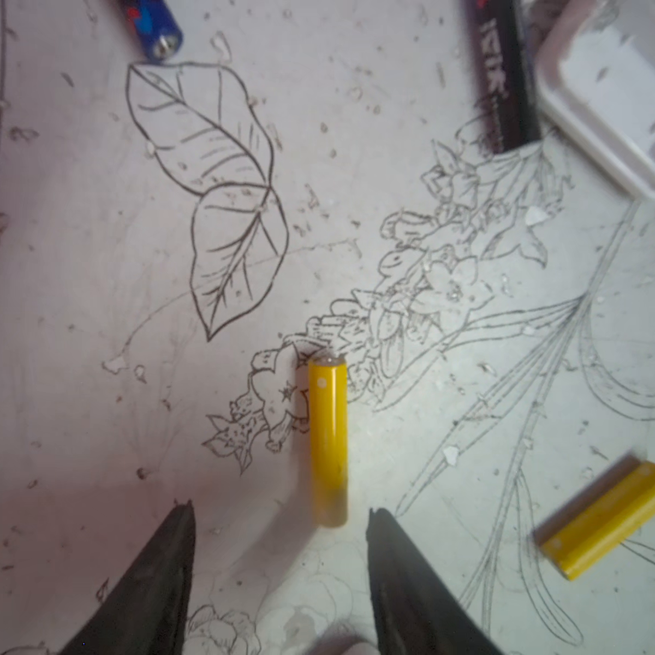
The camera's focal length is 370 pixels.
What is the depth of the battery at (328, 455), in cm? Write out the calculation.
True size ≈ 4.7 cm
Endpoints: (327, 356), (330, 526)
Size in pixels = √((330 - 327)² + (526 - 356)²) = 170 px
Distance = focal length × true size / size in pixels = 370 × 4.7 / 170 = 10.2 cm
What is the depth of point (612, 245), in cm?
10.9
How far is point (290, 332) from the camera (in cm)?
10.2
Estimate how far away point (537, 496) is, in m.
0.117
